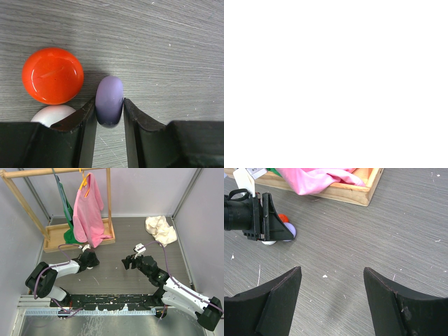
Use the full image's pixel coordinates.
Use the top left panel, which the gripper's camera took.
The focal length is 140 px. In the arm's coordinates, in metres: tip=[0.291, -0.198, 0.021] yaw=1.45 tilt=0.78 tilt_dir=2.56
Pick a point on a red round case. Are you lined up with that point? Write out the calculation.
Red round case: at (53, 74)
Spot straight below the gripper: (107, 98)
Offset right in the image ≈ -0.056 m
Offset up in the image ≈ 0.031 m
Image right, in the arm's axes = (cos(yaw), sin(yaw)) = (cos(1.45), sin(1.45)) = (0.121, 0.993)
Image up, in the arm's axes = (-sin(yaw), cos(yaw)) = (-0.993, 0.121)
Move = offset right × image right + offset up × image up = -0.056 × (0.121, 0.993) + 0.031 × (-0.993, 0.121) = (-0.038, -0.052) m
Goal = tip + move = (0.291, -0.198) + (-0.038, -0.052) = (0.253, -0.250) m
Length of the move = √((-0.038)² + (-0.052)²) = 0.064 m
Lined up (within 0.02 m)? 0.064 ≥ 0.02, so no
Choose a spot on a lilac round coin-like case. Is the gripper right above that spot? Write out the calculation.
Lilac round coin-like case: at (109, 92)
Spot straight below the gripper: (107, 98)
Offset right in the image ≈ -0.013 m
Offset up in the image ≈ 0.018 m
Image right, in the arm's axes = (cos(yaw), sin(yaw)) = (cos(1.45), sin(1.45)) = (0.121, 0.993)
Image up, in the arm's axes = (-sin(yaw), cos(yaw)) = (-0.993, 0.121)
Move = offset right × image right + offset up × image up = -0.013 × (0.121, 0.993) + 0.018 × (-0.993, 0.121) = (-0.019, -0.011) m
Goal = tip + move = (0.291, -0.198) + (-0.019, -0.011) = (0.272, -0.209) m
Length of the move = √((-0.019)² + (-0.011)²) = 0.022 m
Lined up (within 0.02 m)? 0.022 ≥ 0.02, so no
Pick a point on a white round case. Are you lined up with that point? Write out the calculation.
White round case: at (53, 113)
Spot straight below the gripper: (107, 98)
Offset right in the image ≈ -0.058 m
Offset up in the image ≈ -0.003 m
Image right, in the arm's axes = (cos(yaw), sin(yaw)) = (cos(1.45), sin(1.45)) = (0.121, 0.993)
Image up, in the arm's axes = (-sin(yaw), cos(yaw)) = (-0.993, 0.121)
Move = offset right × image right + offset up × image up = -0.058 × (0.121, 0.993) + (-0.003) × (-0.993, 0.121) = (-0.004, -0.058) m
Goal = tip + move = (0.291, -0.198) + (-0.004, -0.058) = (0.287, -0.256) m
Length of the move = √((-0.004)² + (-0.058)²) = 0.058 m
Lined up (within 0.02 m)? 0.058 ≥ 0.02, so no
